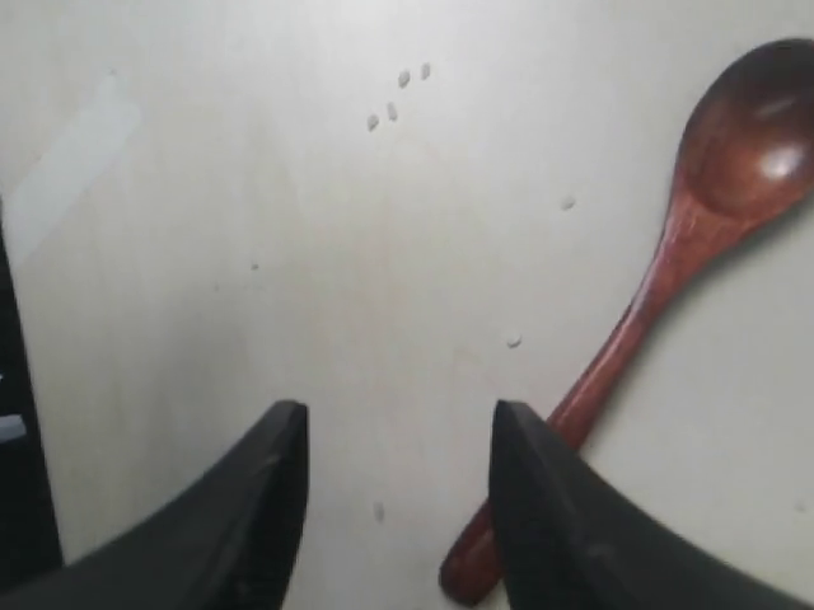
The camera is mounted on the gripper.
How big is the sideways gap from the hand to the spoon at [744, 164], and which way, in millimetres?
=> For the spoon at [744, 164]: 95 millimetres right.
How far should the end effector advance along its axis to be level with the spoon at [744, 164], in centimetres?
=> It's 7 centimetres.
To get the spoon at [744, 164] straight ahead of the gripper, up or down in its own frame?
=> Shift up.
